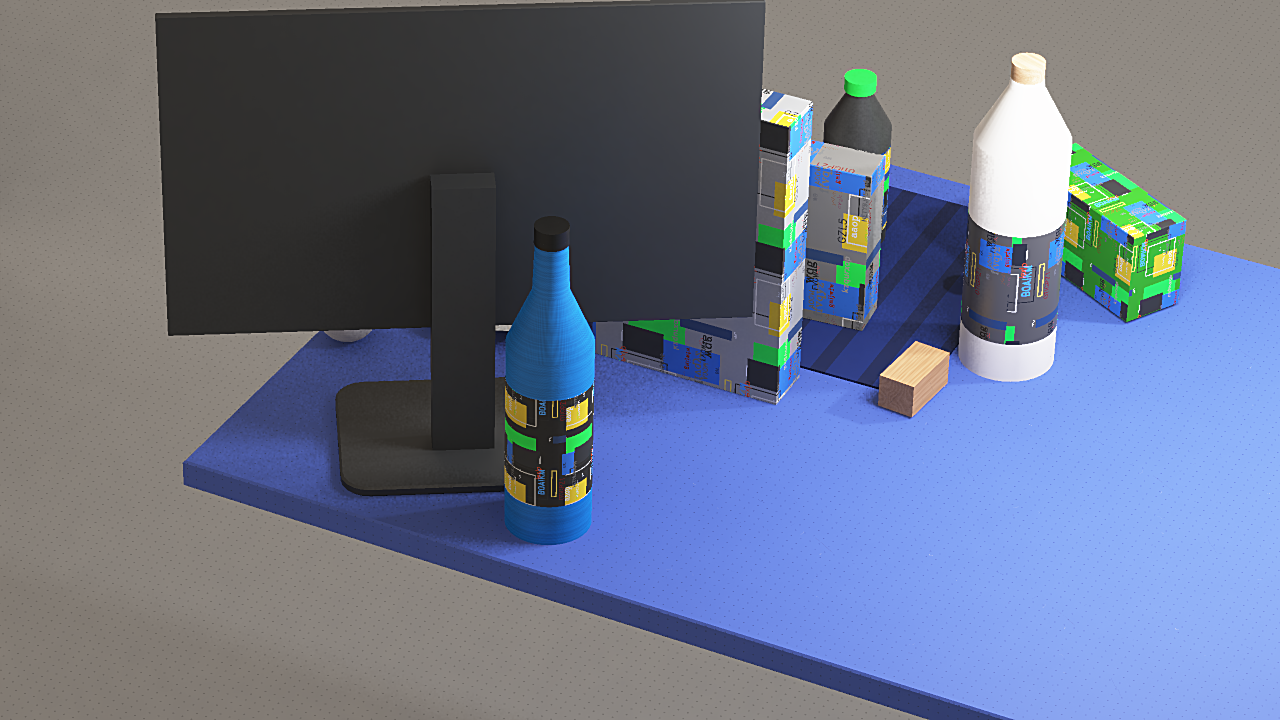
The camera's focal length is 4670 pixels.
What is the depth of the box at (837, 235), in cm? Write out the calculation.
Actual size ≈ 6.8 cm
Edge pixels: (806, 233), (880, 238)
Size in pixels = √((880 − 806)² + (238 − 233)²) = 74 px
Distance from the camera = focal length × actual size ÷ size in pixels = 4670 × 6.8 ÷ 74 = 429.1 cm
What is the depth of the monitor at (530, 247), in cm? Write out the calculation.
Actual size ≈ 51.2 cm
Edge pixels: (165, 257), (755, 241)
Size in pixels = √((755 − 165)² + (257 − 241)²) = 590 px
Distance from the camera = focal length × actual size ÷ size in pixels = 4670 × 51.2 ÷ 590 = 405.3 cm
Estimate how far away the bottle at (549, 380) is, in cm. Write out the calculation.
Actual size ≈ 7.5 cm
Edge pixels: (505, 380), (593, 380)
Size in pixels = 593 − 505 = 88 px
Distance from the camera = focal length × actual size ÷ size in pixels = 4670 × 7.5 ÷ 88 = 398.0 cm
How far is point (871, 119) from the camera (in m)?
4.376
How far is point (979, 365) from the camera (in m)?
4.265
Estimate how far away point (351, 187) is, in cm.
400.7
